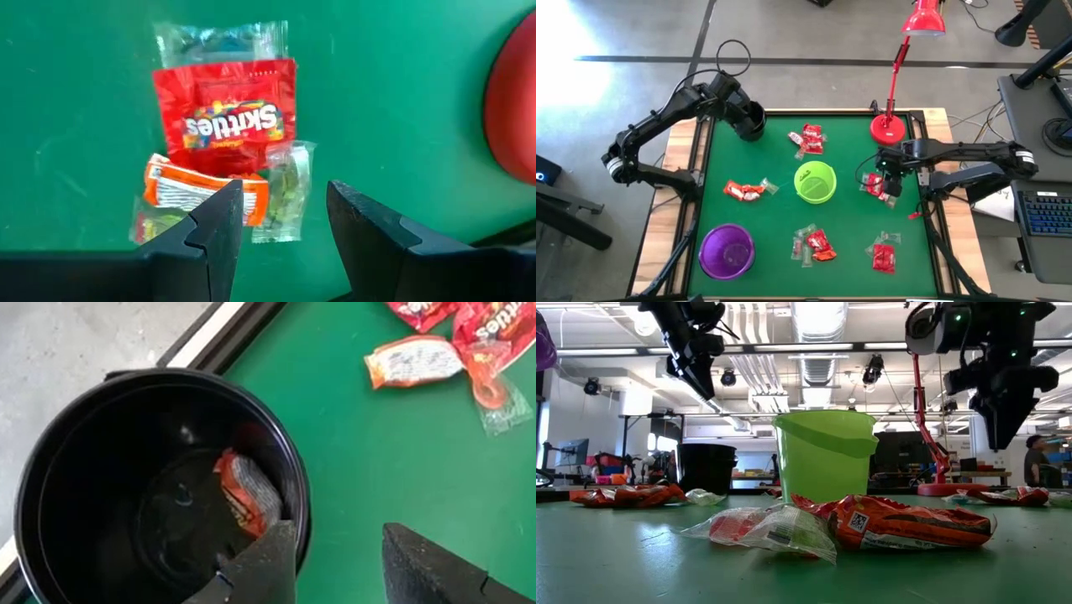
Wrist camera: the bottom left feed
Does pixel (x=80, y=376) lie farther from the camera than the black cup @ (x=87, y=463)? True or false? true
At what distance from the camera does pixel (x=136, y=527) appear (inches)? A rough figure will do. 13 inches
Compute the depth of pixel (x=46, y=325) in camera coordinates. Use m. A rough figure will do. 1.34 metres
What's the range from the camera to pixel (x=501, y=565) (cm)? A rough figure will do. 30 centimetres
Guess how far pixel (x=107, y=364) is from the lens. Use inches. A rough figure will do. 51 inches
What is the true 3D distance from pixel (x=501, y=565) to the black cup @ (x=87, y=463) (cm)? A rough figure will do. 29 centimetres
